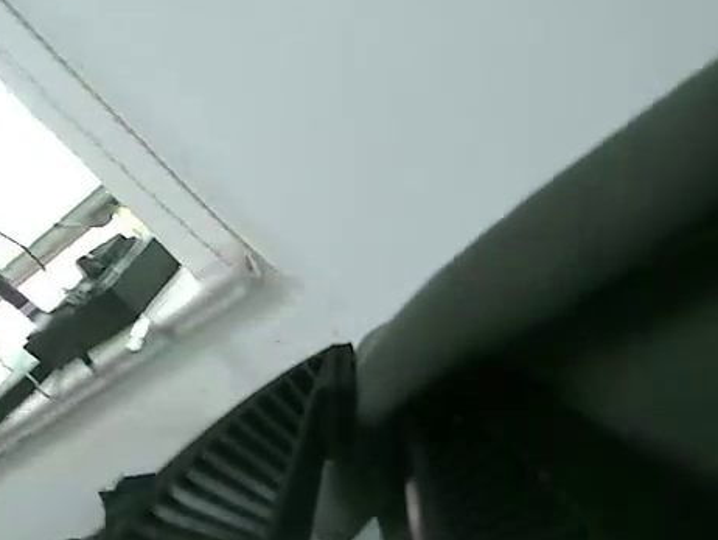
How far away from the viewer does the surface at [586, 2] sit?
50.0 centimeters
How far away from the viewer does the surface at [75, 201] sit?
117.1 centimeters
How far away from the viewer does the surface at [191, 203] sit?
62.7 centimeters
